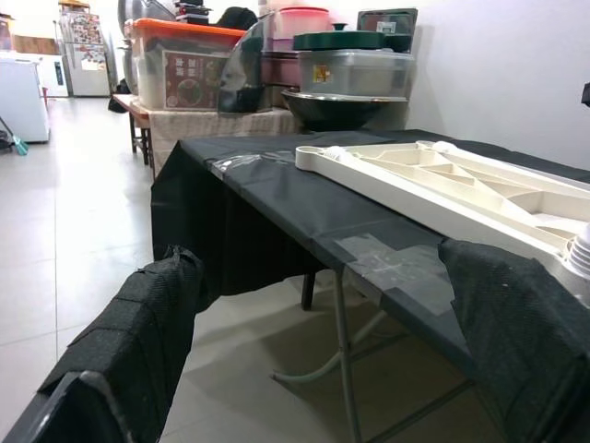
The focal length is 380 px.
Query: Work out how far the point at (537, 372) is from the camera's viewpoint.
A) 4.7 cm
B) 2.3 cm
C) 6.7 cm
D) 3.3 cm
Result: C) 6.7 cm
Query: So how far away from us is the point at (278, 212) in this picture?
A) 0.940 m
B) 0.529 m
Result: B) 0.529 m
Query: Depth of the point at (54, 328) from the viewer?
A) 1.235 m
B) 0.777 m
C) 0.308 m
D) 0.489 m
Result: A) 1.235 m
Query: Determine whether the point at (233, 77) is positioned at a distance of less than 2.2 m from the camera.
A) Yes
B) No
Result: A) Yes
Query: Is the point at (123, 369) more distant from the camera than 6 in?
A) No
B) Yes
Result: A) No
